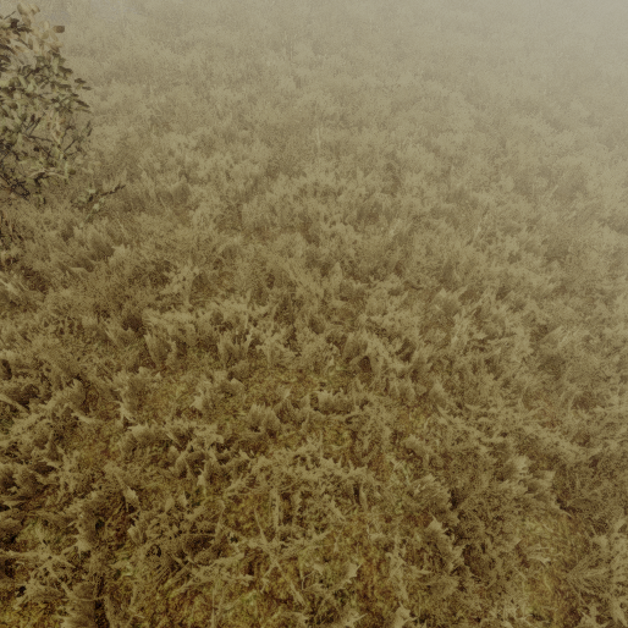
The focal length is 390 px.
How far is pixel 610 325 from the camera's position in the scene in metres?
4.45

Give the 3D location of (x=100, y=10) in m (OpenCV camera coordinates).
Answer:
(-4.47, -6.39, 8.67)

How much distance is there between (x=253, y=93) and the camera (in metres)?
6.98

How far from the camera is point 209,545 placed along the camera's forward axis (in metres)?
3.02

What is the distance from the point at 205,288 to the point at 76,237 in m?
1.49

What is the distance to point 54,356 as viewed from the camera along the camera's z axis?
3430mm

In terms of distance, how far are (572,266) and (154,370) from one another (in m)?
5.04

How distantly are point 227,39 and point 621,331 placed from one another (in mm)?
8038

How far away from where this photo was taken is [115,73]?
7116mm

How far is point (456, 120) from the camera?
733 cm

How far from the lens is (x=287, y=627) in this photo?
9.00 ft

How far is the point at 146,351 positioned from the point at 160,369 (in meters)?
0.42

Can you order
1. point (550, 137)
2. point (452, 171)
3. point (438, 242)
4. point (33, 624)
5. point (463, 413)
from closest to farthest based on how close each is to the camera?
point (33, 624), point (463, 413), point (438, 242), point (452, 171), point (550, 137)

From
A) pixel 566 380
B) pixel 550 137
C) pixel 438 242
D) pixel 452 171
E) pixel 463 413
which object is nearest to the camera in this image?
pixel 463 413

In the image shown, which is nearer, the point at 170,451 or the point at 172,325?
the point at 170,451

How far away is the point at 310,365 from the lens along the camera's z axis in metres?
4.06

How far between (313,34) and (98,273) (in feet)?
26.1

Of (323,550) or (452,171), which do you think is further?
(452,171)

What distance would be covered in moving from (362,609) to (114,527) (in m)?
1.98

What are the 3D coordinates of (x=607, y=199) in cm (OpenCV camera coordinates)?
(423, -163, 545)

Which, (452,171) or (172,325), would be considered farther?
(452,171)

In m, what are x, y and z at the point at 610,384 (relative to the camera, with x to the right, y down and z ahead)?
(3.22, 0.77, 4.06)

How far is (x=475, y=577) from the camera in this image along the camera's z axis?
9.87ft
